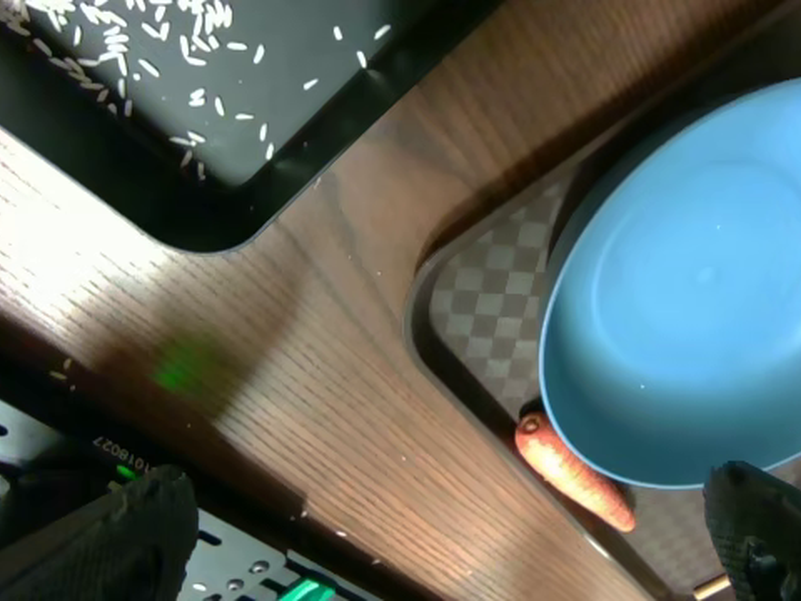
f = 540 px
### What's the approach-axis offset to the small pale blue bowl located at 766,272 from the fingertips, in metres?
0.181 m

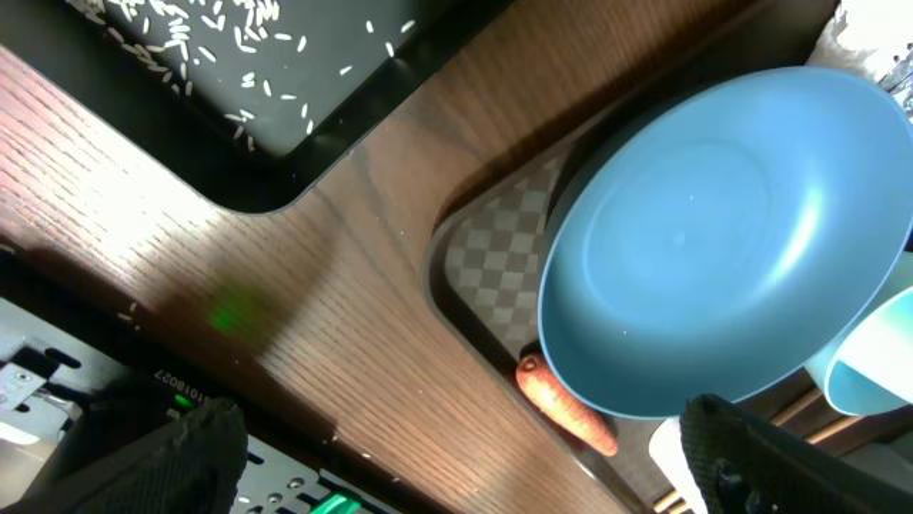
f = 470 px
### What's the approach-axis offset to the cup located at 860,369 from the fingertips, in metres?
0.166 m

